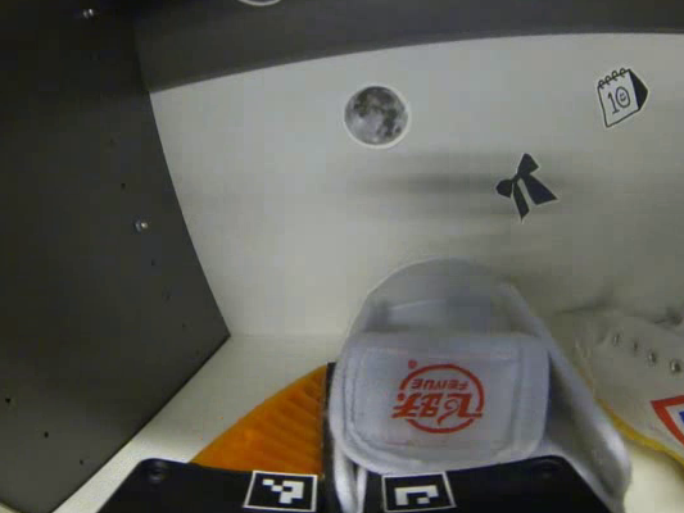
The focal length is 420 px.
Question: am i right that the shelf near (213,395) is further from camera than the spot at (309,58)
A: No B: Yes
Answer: B

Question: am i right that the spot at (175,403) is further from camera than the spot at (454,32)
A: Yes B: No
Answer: A

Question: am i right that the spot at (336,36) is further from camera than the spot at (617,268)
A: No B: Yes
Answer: A

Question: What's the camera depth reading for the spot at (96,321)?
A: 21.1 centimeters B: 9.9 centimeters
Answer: A

